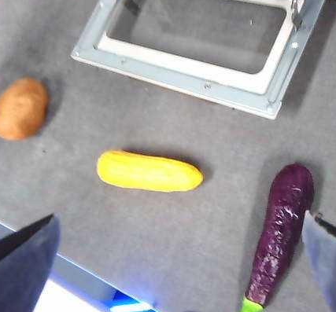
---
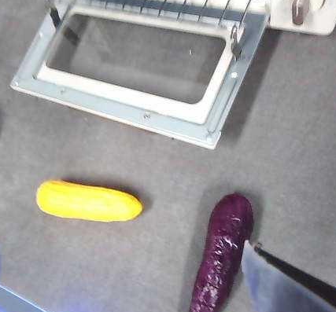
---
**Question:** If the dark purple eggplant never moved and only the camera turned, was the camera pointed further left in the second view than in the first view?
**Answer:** No.

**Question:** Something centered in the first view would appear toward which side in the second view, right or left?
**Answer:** Left.

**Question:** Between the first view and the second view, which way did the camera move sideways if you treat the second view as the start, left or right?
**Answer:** Left.

